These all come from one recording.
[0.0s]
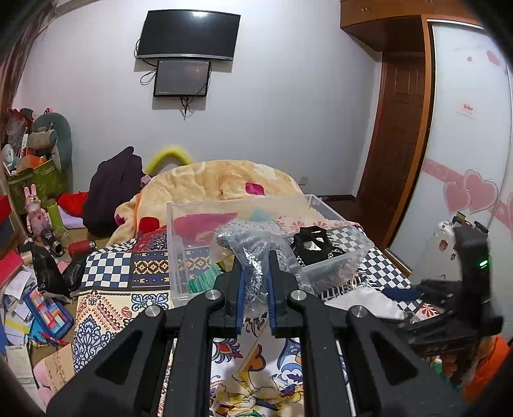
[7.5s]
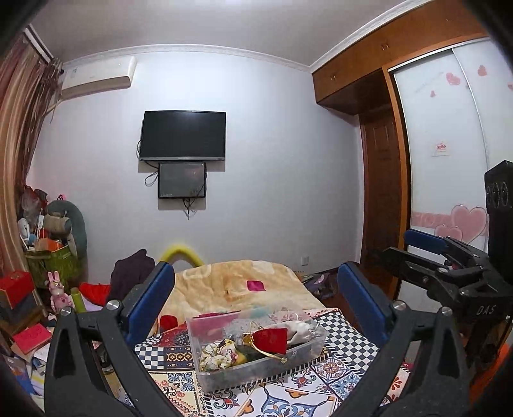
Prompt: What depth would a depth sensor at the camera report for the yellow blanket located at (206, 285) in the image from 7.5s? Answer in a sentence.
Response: The camera is separated from the yellow blanket located at (206, 285) in the image from 7.5s by 0.86 m.

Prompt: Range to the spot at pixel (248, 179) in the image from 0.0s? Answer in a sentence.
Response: The spot at pixel (248, 179) in the image from 0.0s sits 0.85 m from the camera.

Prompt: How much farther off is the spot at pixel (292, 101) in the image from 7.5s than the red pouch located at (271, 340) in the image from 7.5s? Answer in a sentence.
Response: The depth of the spot at pixel (292, 101) in the image from 7.5s exceeds that of the red pouch located at (271, 340) in the image from 7.5s by 1.61 m.

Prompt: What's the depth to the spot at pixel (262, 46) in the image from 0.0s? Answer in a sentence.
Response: By my estimate, the spot at pixel (262, 46) in the image from 0.0s is 1.23 m from the camera.

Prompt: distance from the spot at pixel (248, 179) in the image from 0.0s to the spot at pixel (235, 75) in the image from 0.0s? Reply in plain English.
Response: Straight-line distance, the spot at pixel (248, 179) in the image from 0.0s to the spot at pixel (235, 75) in the image from 0.0s: 1.02 m.

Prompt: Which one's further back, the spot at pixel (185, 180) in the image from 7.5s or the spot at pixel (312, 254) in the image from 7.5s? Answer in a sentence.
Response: Of the pair the spot at pixel (185, 180) in the image from 7.5s and the spot at pixel (312, 254) in the image from 7.5s, the one farther out is the spot at pixel (312, 254) in the image from 7.5s.

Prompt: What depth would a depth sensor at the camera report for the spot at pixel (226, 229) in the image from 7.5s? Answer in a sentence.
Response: Looking through the camera, the spot at pixel (226, 229) in the image from 7.5s is about 1.73 m away.

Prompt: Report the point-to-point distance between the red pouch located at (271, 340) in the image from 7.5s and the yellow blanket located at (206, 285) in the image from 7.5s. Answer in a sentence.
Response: A string stretched from the red pouch located at (271, 340) in the image from 7.5s to the yellow blanket located at (206, 285) in the image from 7.5s would measure 0.64 m.

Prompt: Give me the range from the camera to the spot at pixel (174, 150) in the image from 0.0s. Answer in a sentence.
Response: The camera depth at the spot at pixel (174, 150) in the image from 0.0s is 1.39 m.

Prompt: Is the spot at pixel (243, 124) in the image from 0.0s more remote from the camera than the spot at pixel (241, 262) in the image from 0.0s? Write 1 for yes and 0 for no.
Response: 1

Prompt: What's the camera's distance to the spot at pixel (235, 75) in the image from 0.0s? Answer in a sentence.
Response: The range from the camera to the spot at pixel (235, 75) in the image from 0.0s is 1.29 m.

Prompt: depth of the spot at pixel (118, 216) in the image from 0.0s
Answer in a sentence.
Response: Relative to the camera, the spot at pixel (118, 216) in the image from 0.0s sits at a depth of 0.56 m.

